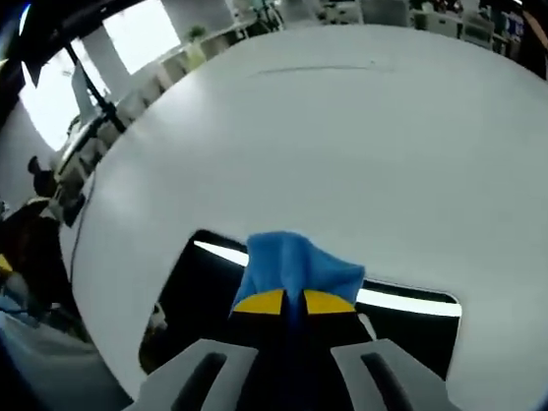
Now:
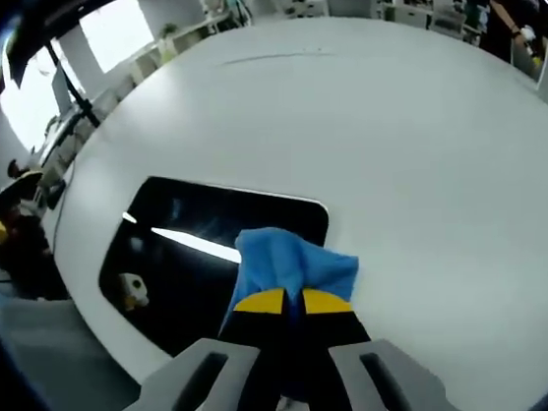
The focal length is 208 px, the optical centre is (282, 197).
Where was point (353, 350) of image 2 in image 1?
on the gripper
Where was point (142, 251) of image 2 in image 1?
hidden
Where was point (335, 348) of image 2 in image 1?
on the gripper
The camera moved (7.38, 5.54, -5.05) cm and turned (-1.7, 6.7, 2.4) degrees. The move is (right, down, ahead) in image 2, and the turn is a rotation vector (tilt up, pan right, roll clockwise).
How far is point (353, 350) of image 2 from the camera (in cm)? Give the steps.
Match in image 1: it moves with the camera, so can't triangulate
Estimated depth ≈ 5.3 cm
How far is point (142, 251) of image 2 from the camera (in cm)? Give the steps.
Match in image 1: hidden, so can't triangulate
Estimated depth ≈ 16.7 cm
